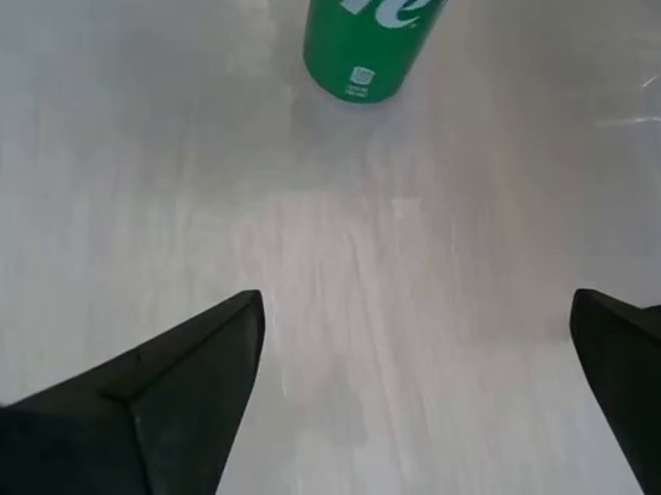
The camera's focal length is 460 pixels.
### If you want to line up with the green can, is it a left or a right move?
left

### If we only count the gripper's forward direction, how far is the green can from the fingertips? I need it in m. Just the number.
0.140

